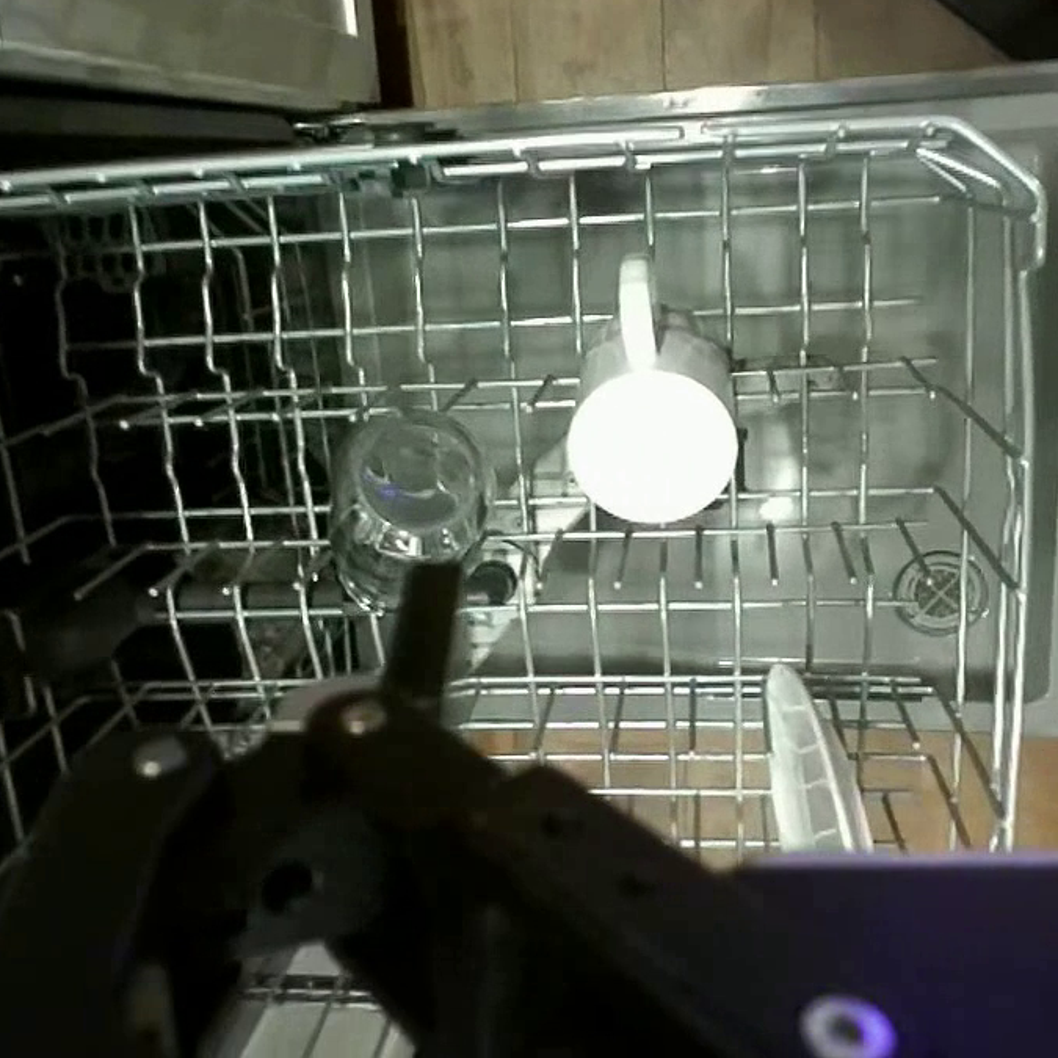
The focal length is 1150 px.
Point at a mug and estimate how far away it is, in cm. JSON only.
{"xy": [649, 425], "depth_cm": 54.7}
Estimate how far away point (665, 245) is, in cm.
103.3
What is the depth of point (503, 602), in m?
0.684
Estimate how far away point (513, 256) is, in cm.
106.6
